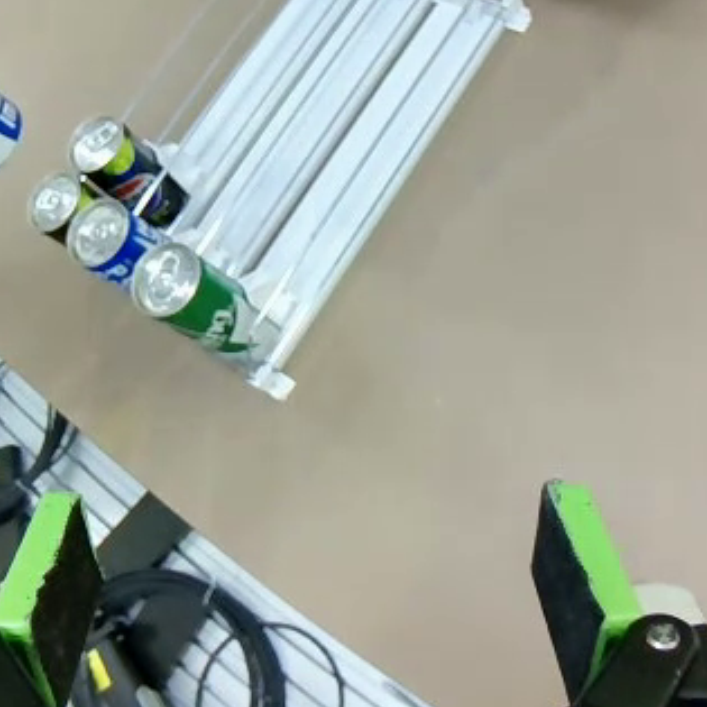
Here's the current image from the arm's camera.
(1) Determine the physical width of the green can at (180, 290). Measure in centimeters. Tell me briefly.
Solution: About 4.5 centimetres, judging by the image.
(2) Which is the more distant of the green can at (180, 290) and the rack at (299, 129)? Tell me briefly.
Solution: The rack, it's more distant.
